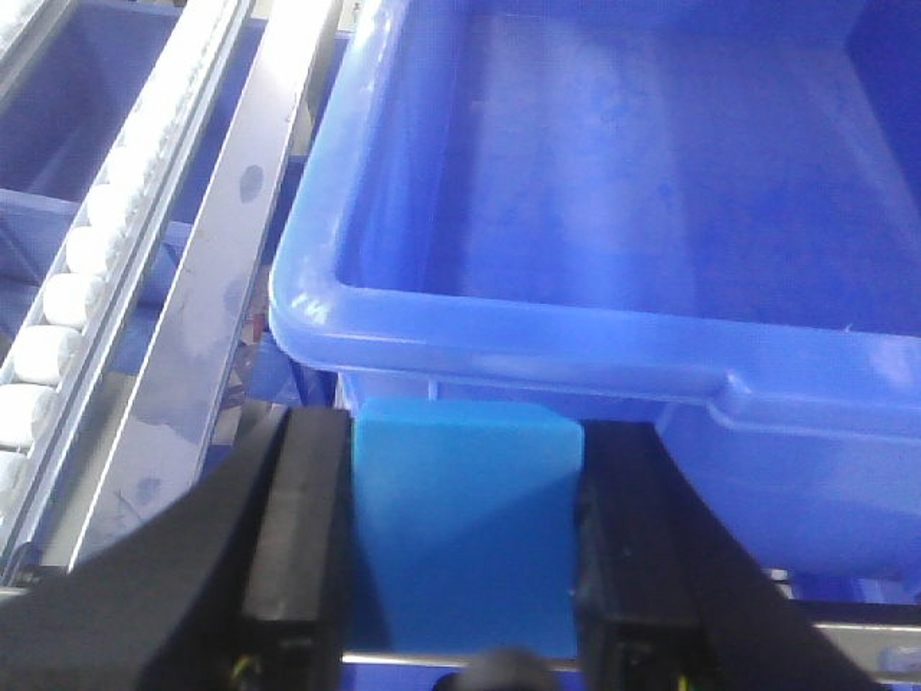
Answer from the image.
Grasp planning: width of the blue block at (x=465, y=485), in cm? I'd say 3.1 centimeters.
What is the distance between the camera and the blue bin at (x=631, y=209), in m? About 0.445 meters.
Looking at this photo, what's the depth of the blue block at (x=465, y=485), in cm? 10.0 centimeters from the camera.
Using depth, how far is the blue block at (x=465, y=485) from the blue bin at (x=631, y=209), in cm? Approximately 37.5 centimeters.
